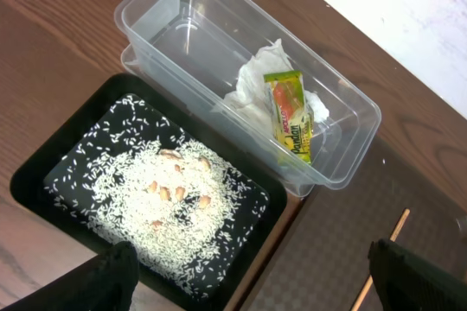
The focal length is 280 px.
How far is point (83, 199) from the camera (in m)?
0.34
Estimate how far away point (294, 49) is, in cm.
37.9
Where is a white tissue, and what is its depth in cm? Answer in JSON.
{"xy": [246, 100], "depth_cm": 40.3}
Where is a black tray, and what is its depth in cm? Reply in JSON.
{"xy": [34, 177], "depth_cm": 32.3}
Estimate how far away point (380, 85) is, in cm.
51.1
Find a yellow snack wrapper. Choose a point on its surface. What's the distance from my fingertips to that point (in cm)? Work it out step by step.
Where the fingertips would meet: pixel (249, 255), depth ≈ 9.5 cm
Yellow snack wrapper: pixel (293, 115), depth ≈ 39.5 cm
Ahead = object depth − fingertip depth = 39.5 − 9.5 = 30.0 cm
Right of the fingertips ≈ 5.9 cm
Down from the fingertips ≈ -9.1 cm
Distance = √(ahead² + right² + down²) = √(30.0² + 5.9² + (-9.1)²) = 31.9 cm
